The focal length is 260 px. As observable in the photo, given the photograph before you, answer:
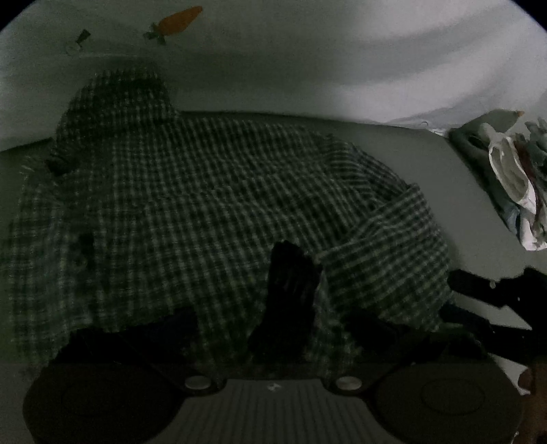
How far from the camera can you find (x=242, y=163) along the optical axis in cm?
25.9

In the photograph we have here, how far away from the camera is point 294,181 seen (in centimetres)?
25.0

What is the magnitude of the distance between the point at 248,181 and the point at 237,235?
6.5 cm

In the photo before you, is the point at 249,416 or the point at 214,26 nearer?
the point at 249,416

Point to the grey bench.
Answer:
(403, 150)

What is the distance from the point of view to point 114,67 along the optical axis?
0.670ft

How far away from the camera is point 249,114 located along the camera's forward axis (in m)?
0.34

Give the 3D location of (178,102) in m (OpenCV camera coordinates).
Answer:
(-0.129, -0.186, 0.294)

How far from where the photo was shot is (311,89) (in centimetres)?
31.4

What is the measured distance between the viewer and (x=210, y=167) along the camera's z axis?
0.25m

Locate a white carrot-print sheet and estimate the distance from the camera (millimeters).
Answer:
(342, 51), 255 millimeters

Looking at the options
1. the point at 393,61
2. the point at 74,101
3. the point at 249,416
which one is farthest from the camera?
the point at 393,61

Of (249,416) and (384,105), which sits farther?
(384,105)

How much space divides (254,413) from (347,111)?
1.330 ft

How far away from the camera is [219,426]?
0.04 metres

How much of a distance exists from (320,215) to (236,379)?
0.19 metres

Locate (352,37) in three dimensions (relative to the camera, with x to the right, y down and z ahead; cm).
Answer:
(9.9, -25.2, 23.3)

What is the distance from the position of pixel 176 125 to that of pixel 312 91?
19.4 cm

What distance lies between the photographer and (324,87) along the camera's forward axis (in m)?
0.31
